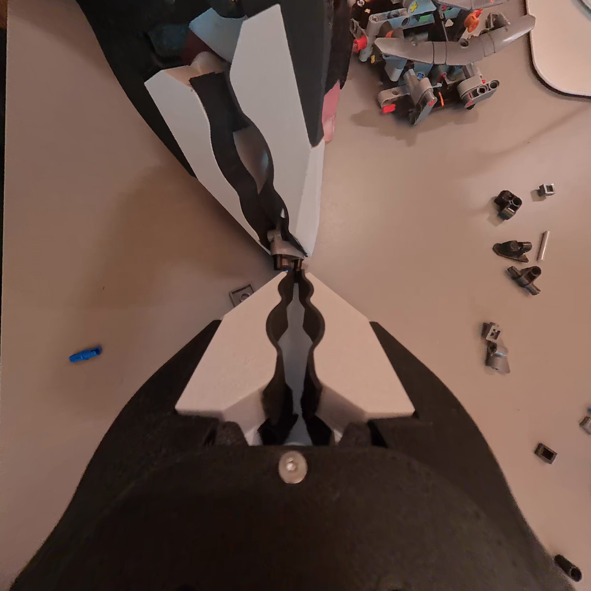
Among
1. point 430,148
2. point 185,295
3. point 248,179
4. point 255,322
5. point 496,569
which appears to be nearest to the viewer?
point 496,569

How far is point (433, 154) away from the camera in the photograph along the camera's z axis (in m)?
0.187

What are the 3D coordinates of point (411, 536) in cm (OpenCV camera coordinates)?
(1.9, 4.0, 4.1)

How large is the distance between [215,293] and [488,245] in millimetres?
193

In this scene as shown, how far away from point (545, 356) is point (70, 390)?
0.297 m

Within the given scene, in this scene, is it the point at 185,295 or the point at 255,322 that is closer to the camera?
the point at 255,322

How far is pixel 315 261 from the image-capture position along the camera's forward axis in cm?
16.7

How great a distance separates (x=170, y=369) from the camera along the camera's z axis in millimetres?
74

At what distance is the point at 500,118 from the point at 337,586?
28.9 cm

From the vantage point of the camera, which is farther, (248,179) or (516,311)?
(516,311)

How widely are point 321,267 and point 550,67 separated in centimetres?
25.7

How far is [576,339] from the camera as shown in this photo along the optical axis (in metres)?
0.168

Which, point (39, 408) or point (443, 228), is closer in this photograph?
point (39, 408)

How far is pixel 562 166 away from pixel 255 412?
0.283 metres

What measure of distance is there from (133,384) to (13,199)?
0.475 ft

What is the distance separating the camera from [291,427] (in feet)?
0.485

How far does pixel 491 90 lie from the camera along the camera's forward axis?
0.585ft

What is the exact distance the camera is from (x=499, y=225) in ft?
0.590

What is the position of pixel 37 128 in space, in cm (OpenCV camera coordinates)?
(-17.7, -11.4, 17.0)

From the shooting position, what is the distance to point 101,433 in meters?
0.140

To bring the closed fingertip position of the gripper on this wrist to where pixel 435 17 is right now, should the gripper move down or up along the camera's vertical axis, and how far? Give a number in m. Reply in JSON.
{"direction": "up", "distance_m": 0.173}

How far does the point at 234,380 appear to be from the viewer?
2.80 inches

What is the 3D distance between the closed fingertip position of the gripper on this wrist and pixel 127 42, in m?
0.120

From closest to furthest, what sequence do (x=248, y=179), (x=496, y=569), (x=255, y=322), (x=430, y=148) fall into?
(x=496, y=569), (x=255, y=322), (x=248, y=179), (x=430, y=148)

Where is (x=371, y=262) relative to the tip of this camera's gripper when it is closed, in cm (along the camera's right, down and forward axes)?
(5.1, -0.8, 1.7)

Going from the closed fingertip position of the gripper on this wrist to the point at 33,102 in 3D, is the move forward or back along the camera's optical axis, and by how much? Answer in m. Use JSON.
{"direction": "forward", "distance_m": 0.020}

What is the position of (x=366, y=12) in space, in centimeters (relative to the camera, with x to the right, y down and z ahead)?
(4.9, -19.6, 17.2)
